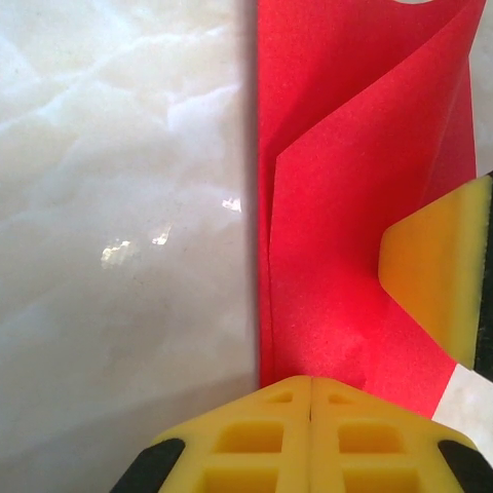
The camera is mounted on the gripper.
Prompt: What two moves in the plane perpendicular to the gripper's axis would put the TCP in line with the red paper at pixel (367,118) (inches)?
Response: right by 0.6 in; up by 2.2 in

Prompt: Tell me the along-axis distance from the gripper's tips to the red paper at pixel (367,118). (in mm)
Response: 48 mm

